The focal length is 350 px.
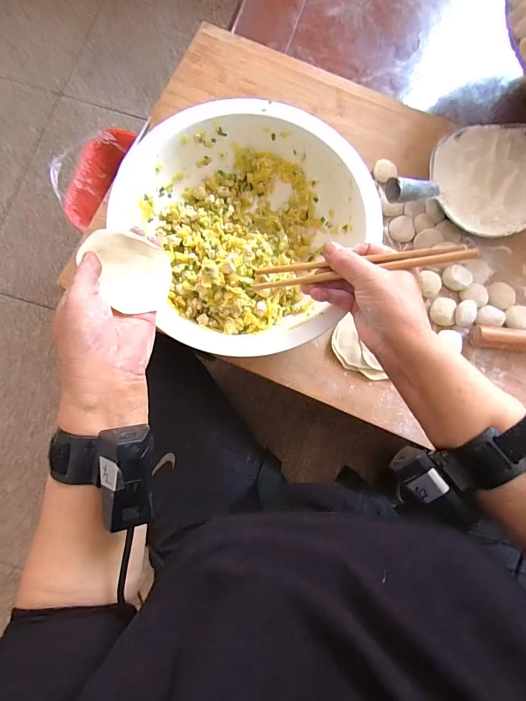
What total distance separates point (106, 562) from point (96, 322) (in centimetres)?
18.1

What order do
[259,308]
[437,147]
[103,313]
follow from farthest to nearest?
1. [437,147]
2. [259,308]
3. [103,313]

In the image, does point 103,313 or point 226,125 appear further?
point 226,125

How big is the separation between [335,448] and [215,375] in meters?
0.353

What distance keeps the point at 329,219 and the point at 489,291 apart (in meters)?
0.237

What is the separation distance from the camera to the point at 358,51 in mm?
547

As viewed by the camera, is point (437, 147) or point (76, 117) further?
point (76, 117)

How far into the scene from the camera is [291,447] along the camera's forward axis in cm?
89.6

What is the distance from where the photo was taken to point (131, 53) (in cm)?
107.3

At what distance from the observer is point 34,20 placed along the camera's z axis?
105.7 centimetres

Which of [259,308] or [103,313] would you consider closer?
[103,313]

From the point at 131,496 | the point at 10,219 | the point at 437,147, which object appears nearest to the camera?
the point at 131,496

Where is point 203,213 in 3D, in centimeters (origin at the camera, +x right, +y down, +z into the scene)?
(-7.0, -16.2, 41.2)

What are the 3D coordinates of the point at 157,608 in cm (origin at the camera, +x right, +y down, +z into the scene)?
(-6.7, 16.5, 22.2)

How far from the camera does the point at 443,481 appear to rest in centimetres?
27.4

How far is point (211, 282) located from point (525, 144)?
19.22 inches

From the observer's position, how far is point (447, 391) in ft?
0.880

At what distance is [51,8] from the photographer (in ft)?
3.537

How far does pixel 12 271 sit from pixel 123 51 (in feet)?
2.494

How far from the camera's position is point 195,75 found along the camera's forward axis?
0.506m

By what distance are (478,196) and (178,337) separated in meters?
0.432

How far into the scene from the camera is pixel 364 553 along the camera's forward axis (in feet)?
0.753

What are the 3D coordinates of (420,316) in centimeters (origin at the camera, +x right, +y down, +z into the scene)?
(12.6, -2.7, 27.9)
